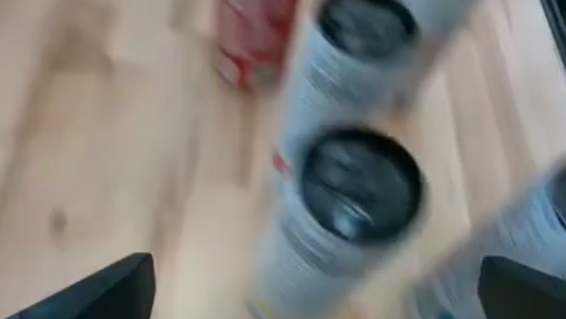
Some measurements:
(1) need distance the spot at pixel (443, 215) to the spot at pixel (171, 145)
I need it in mm.
Solution: The estimated distance from the spot at pixel (171, 145) to the spot at pixel (443, 215) is 220mm.
(2) Which one's further back, the spot at pixel (75, 135) or the spot at pixel (119, 305)?
Solution: Between the spot at pixel (75, 135) and the spot at pixel (119, 305), the object deeper in the scene is the spot at pixel (75, 135).
(3) What's the z-distance of the spot at pixel (443, 215) from the camera? I need it in mm.
Solution: The z-distance from the camera to the spot at pixel (443, 215) is 371mm.
(4) Say the depth of the spot at pixel (267, 313). I need it in mm.
Solution: Relative to the camera, the spot at pixel (267, 313) sits at a depth of 273mm.
(5) Guess how far the spot at pixel (274, 283) is from the lens. I need it in mm.
Solution: The range from the camera to the spot at pixel (274, 283) is 237mm.
(6) Not the pixel distance, the real one: how far is the spot at pixel (267, 313) from the spot at pixel (227, 83)? I need it in mm.
Solution: Between the spot at pixel (267, 313) and the spot at pixel (227, 83), the distance is 204mm.
(7) the depth at the spot at pixel (171, 145)? I need it in mm.
Solution: The distance from the camera to the spot at pixel (171, 145) is 362mm.
